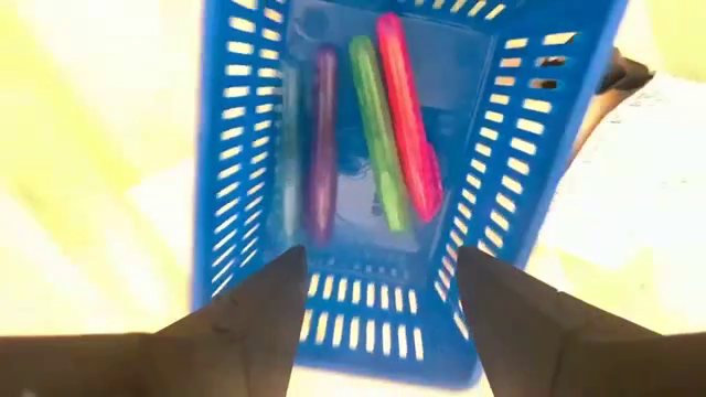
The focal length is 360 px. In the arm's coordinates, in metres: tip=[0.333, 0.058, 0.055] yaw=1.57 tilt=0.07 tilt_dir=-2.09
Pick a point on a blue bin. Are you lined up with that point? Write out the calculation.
Blue bin: at (519, 131)
Where the gripper would land: (380, 199)
Error right in the image ≈ 0.049 m
Error up in the image ≈ 0.035 m
Image right, in the arm's axes = (cos(yaw), sin(yaw)) = (cos(1.57), sin(1.57)) = (0.001, 1.000)
Image up, in the arm's axes = (-sin(yaw), cos(yaw)) = (-1.000, 0.001)
Move = error right × image right + error up × image up = 0.049 × (0.001, 1.000) + 0.035 × (-1.000, 0.001) = (-0.035, 0.049) m
New position = tip + move = (0.333, 0.058) + (-0.035, 0.049) = (0.298, 0.107) m
Distance to move = √((-0.035)² + 0.049²) = 0.060 m
Lined up (within 0.02 m)? 0.060 ≥ 0.02, so no
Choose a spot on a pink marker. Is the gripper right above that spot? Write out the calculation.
Pink marker: at (408, 121)
Where the gripper would land: (380, 199)
Error right in the image ≈ 0.011 m
Error up in the image ≈ 0.035 m
Image right, in the arm's axes = (cos(yaw), sin(yaw)) = (cos(1.57), sin(1.57)) = (0.001, 1.000)
Image up, in the arm's axes = (-sin(yaw), cos(yaw)) = (-1.000, 0.001)
Move = error right × image right + error up × image up = 0.011 × (0.001, 1.000) + 0.035 × (-1.000, 0.001) = (-0.035, 0.011) m
New position = tip + move = (0.333, 0.058) + (-0.035, 0.011) = (0.298, 0.069) m
Distance to move = √((-0.035)² + 0.011²) = 0.037 m
Lined up (within 0.02 m)? 0.037 ≥ 0.02, so no
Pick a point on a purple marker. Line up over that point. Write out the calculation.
Purple marker: at (321, 143)
Where the gripper would land: (380, 199)
Error right in the image ≈ -0.027 m
Error up in the image ≈ 0.025 m
Image right, in the arm's axes = (cos(yaw), sin(yaw)) = (cos(1.57), sin(1.57)) = (0.001, 1.000)
Image up, in the arm's axes = (-sin(yaw), cos(yaw)) = (-1.000, 0.001)
Move = error right × image right + error up × image up = -0.027 × (0.001, 1.000) + 0.025 × (-1.000, 0.001) = (-0.025, -0.027) m
New position = tip + move = (0.333, 0.058) + (-0.025, -0.027) = (0.308, 0.031) m
Distance to move = √((-0.025)² + (-0.027)²) = 0.037 m
Lined up to begin with (within 0.02 m)? 0.037 ≥ 0.02, so no
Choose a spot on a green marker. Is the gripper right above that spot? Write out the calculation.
Green marker: at (375, 131)
Where the gripper would land: (380, 199)
Error right in the image ≈ -0.003 m
Error up in the image ≈ 0.031 m
Image right, in the arm's axes = (cos(yaw), sin(yaw)) = (cos(1.57), sin(1.57)) = (0.001, 1.000)
Image up, in the arm's axes = (-sin(yaw), cos(yaw)) = (-1.000, 0.001)
Move = error right × image right + error up × image up = -0.003 × (0.001, 1.000) + 0.031 × (-1.000, 0.001) = (-0.031, -0.003) m
New position = tip + move = (0.333, 0.058) + (-0.031, -0.003) = (0.302, 0.055) m
Distance to move = √((-0.031)² + (-0.003)²) = 0.031 m
Lined up (within 0.02 m)? 0.031 ≥ 0.02, so no
